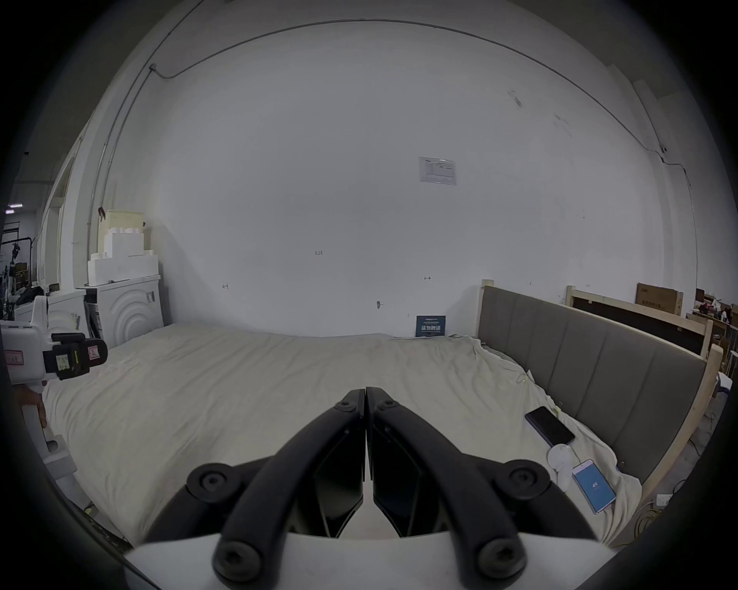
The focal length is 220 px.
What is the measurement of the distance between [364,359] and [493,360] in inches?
21.69

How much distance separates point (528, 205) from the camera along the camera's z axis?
43.84 inches

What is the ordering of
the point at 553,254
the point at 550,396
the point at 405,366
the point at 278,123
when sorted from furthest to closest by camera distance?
the point at 553,254
the point at 278,123
the point at 405,366
the point at 550,396

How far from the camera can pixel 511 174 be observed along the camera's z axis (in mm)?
1083

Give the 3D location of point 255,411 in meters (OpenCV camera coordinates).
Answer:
(-0.321, 0.329, 0.509)

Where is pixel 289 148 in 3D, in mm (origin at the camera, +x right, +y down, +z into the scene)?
(-484, -897, 1076)

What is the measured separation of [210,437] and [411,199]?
1.333 metres

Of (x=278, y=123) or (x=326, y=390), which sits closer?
(x=326, y=390)

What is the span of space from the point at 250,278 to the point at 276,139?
897 mm

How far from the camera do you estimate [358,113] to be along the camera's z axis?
3.403 feet

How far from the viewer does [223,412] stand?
1.553 ft

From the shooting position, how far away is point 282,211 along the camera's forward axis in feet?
3.755

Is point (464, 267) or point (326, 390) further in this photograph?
point (464, 267)

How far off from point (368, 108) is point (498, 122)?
2.934 feet

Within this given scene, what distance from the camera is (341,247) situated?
3.868ft

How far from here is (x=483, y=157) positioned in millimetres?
1073

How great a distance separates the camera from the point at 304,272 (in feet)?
3.936

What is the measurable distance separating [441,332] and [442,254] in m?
0.460

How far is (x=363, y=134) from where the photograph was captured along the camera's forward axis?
1.066 metres

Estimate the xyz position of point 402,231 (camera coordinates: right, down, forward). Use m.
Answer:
(0.181, -0.354, 1.164)

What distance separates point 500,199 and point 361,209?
0.865m

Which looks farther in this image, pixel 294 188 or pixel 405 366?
pixel 294 188

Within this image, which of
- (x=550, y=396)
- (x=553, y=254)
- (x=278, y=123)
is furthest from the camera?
(x=553, y=254)
